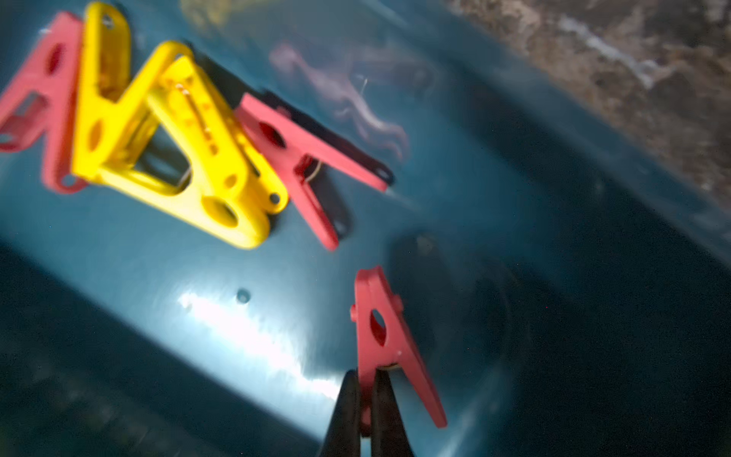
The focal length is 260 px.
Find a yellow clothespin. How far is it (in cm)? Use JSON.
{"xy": [234, 189], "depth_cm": 8.1}
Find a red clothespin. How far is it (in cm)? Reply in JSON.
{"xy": [288, 145], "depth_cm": 8.9}
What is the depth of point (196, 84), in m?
0.086
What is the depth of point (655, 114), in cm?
9.9
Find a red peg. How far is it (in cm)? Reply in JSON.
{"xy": [387, 346], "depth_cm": 8.3}
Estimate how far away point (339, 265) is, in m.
0.104
